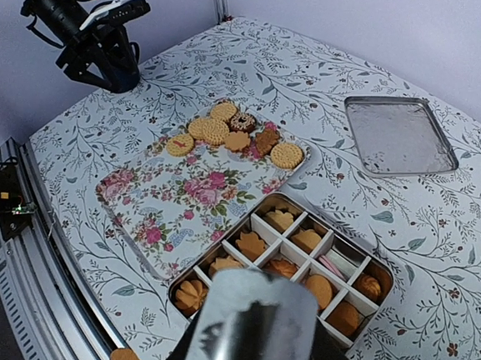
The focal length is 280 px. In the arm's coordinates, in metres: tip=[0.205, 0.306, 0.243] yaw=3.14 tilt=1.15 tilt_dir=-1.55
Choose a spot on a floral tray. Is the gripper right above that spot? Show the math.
Floral tray: at (175, 204)
Spot straight below the gripper: (270, 344)
Error right in the image: about -0.125 m
Error up in the image: about 0.190 m
Image right, in the arm's axes = (cos(yaw), sin(yaw)) = (cos(3.14), sin(3.14)) = (-1.000, 0.002)
Image up, in the arm's axes = (-sin(yaw), cos(yaw)) = (-0.002, -1.000)
Move = error right * image right + error up * image up = -0.125 * (-1.000, 0.002) + 0.190 * (-0.002, -1.000) = (0.125, -0.190) m
New position = tip + move = (0.205, 0.306) + (0.125, -0.190) = (0.330, 0.116) m
Length of the move = sqrt(0.125^2 + (-0.190)^2) = 0.227 m
Lined up (within 0.02 m)? 0.227 >= 0.02, so no
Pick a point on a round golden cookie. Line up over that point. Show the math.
Round golden cookie: at (215, 129)
Spot straight below the gripper: (270, 344)
Error right in the image: about -0.072 m
Error up in the image: about 0.319 m
Image right, in the arm's axes = (cos(yaw), sin(yaw)) = (cos(3.14), sin(3.14)) = (-1.000, 0.002)
Image up, in the arm's axes = (-sin(yaw), cos(yaw)) = (-0.002, -1.000)
Move = error right * image right + error up * image up = -0.072 * (-1.000, 0.002) + 0.319 * (-0.002, -1.000) = (0.071, -0.319) m
New position = tip + move = (0.205, 0.306) + (0.071, -0.319) = (0.276, -0.013) m
Length of the move = sqrt(0.071^2 + (-0.319)^2) = 0.327 m
Lined up before moving (within 0.02 m)? 0.327 >= 0.02, so no
